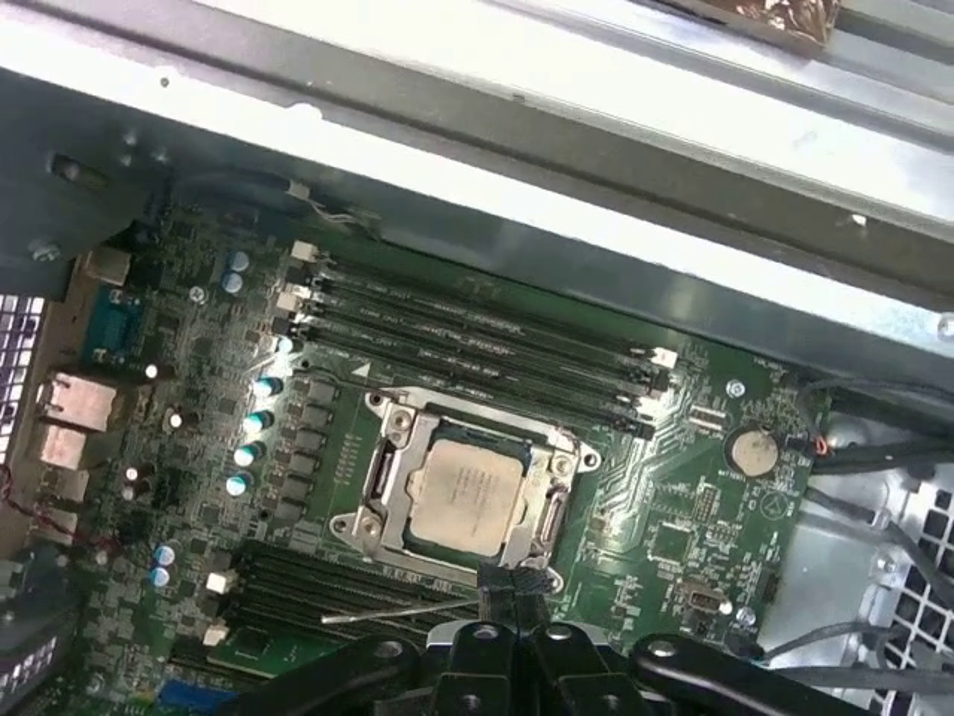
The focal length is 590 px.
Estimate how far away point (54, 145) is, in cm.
15.1
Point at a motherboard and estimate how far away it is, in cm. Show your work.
Position in the image: (309, 418)
Edges: (36, 457), (810, 461)
Span in the image = √((810 - 36)² + (461 - 457)²) = 774 px
Real span ≈ 31.7 cm
Depth = focal length · real span / span in the image = 590 · 31.7 / 774 = 24.2 cm
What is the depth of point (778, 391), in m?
0.259
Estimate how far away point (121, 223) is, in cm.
19.5
